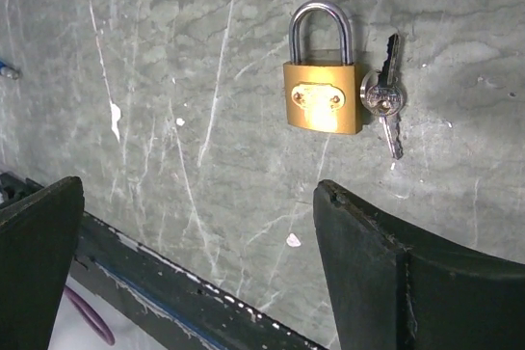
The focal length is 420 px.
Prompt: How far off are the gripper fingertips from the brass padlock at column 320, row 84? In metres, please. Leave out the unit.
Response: 0.076

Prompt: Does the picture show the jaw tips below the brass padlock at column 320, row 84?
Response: yes

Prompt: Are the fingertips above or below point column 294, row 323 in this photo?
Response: above

